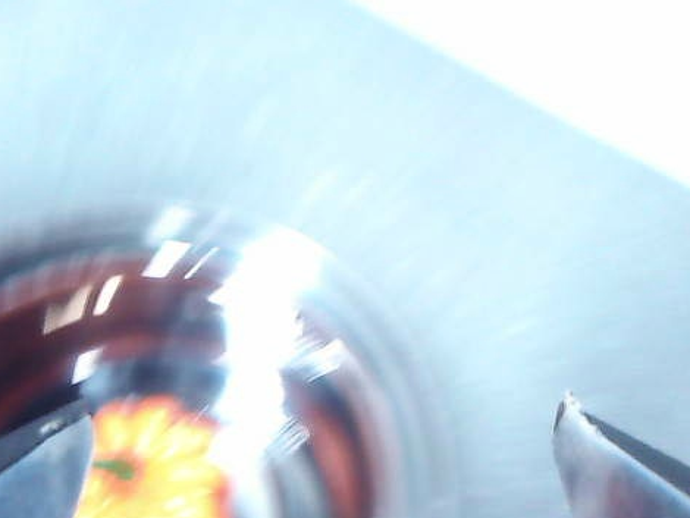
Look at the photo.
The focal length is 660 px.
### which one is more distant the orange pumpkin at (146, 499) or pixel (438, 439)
Pixel (438, 439)

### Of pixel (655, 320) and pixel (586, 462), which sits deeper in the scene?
Pixel (655, 320)

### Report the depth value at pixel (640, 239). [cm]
~51.8 centimeters

